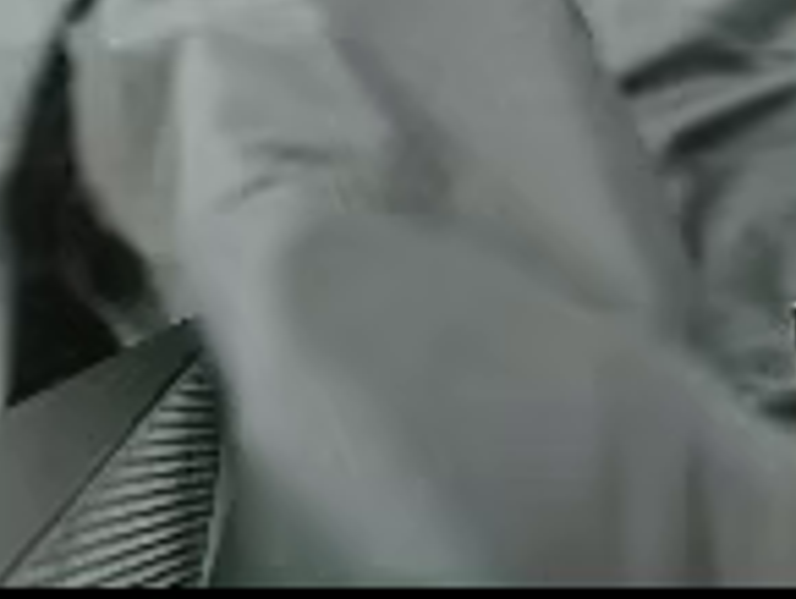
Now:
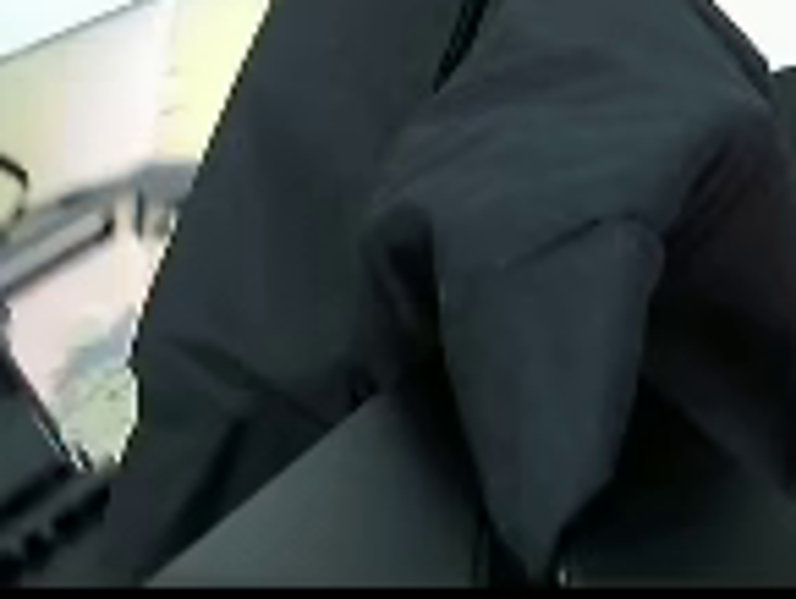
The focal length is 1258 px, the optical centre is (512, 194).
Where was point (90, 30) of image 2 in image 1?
out of view
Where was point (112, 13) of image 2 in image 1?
out of view
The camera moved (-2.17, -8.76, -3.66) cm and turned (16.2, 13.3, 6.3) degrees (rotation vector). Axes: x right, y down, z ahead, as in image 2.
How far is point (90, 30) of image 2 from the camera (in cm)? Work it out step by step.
Match in image 1: out of view, so can't triangulate
Depth by eye ≈ 107.7 cm
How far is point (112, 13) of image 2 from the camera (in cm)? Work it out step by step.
Match in image 1: out of view, so can't triangulate
Depth by eye ≈ 108.0 cm
